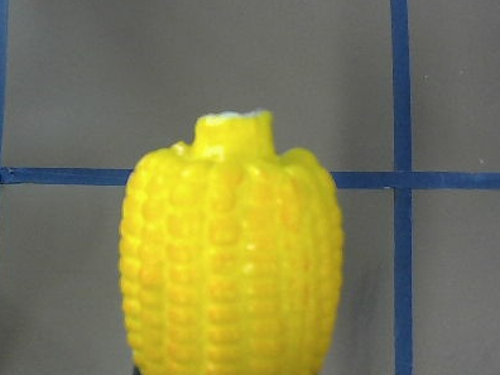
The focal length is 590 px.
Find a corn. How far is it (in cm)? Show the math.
Location: (232, 236)
Edges: (123, 295), (339, 295)
Size in the image = 339 − 123 = 216 px
Physical size ≈ 5.0 cm
Distance from the camera = focal length × physical size ÷ size in the image = 590 × 5.0 ÷ 216 = 13.7 cm
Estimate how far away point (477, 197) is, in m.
0.335
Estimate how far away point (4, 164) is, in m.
0.347
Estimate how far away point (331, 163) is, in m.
0.339
